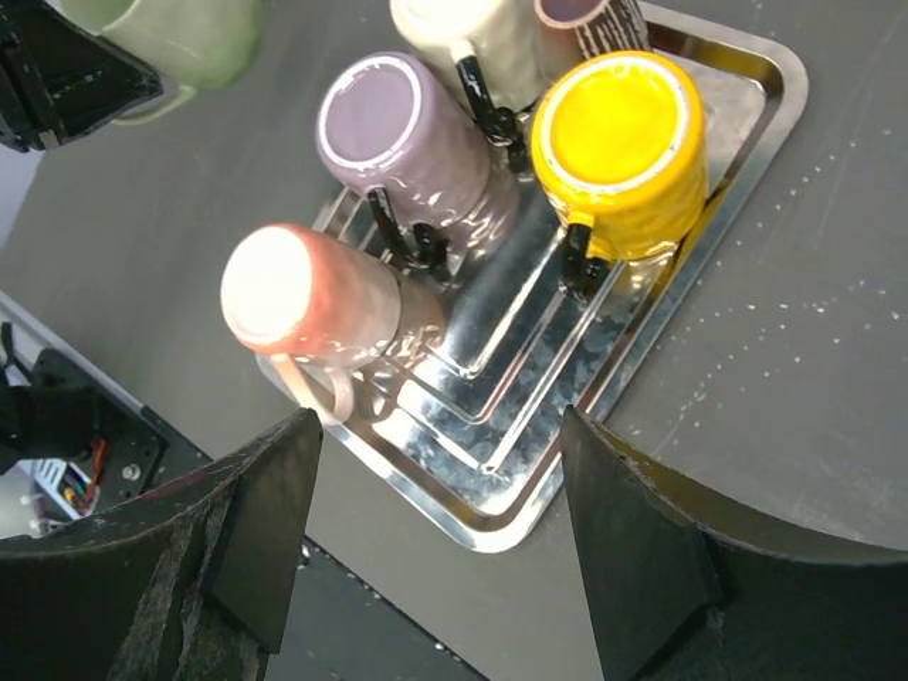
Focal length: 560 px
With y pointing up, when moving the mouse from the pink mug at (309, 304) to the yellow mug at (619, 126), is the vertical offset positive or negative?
positive

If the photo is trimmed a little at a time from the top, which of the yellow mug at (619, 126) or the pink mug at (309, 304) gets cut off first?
the yellow mug

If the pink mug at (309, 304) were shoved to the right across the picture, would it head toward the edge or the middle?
the middle

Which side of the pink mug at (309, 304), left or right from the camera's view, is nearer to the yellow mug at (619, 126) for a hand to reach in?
right

